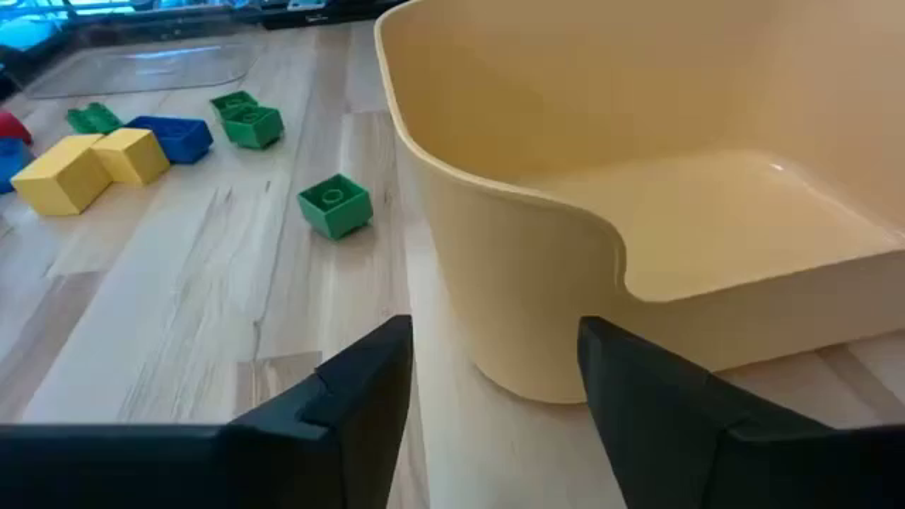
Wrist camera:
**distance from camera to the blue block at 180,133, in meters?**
Looks like 0.324 m.

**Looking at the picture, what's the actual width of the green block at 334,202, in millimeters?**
It measures about 36 mm.

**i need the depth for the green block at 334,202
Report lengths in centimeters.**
Around 25.1 cm.

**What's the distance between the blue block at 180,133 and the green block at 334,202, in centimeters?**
Just about 16.1 cm.

